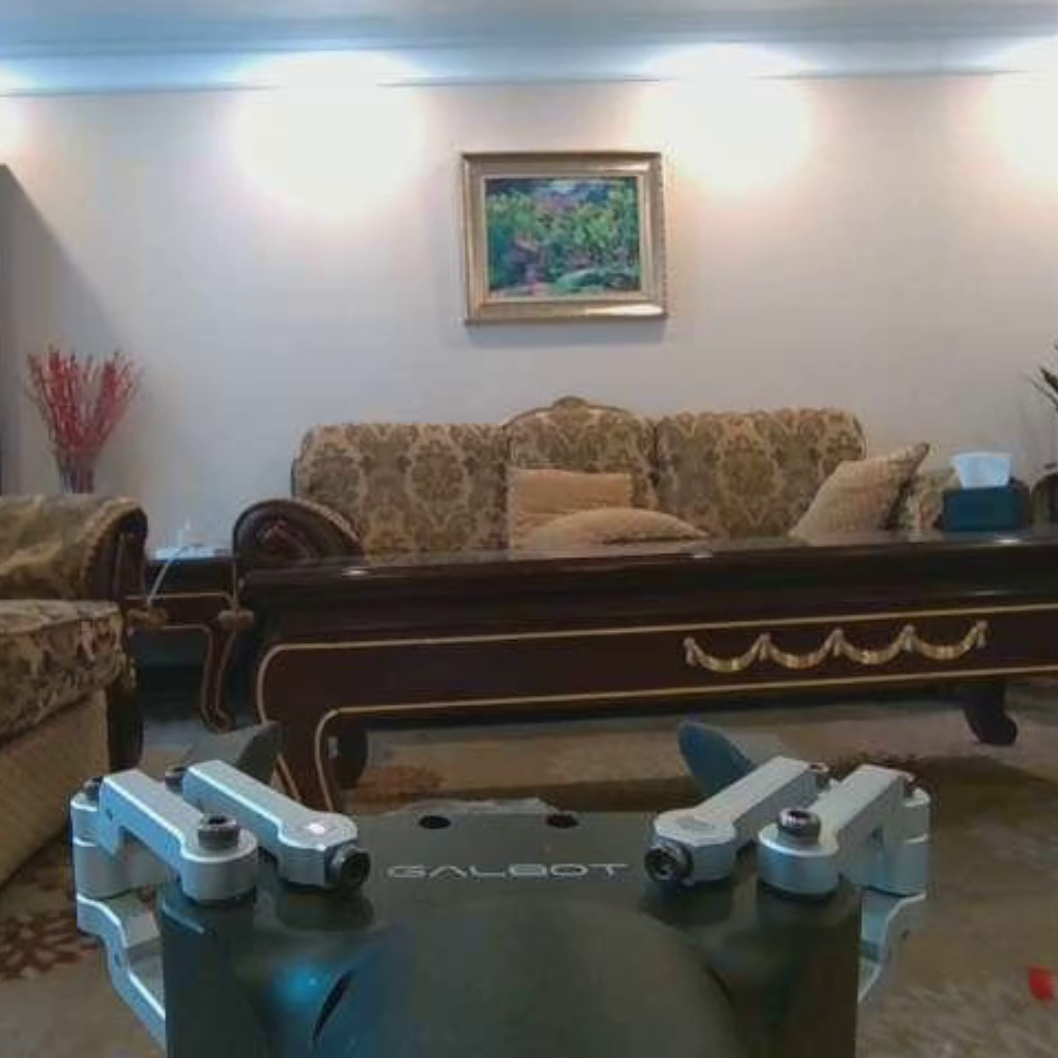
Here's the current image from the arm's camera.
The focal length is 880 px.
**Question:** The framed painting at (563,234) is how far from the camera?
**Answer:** 3472mm

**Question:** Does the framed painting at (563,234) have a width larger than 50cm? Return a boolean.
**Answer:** true

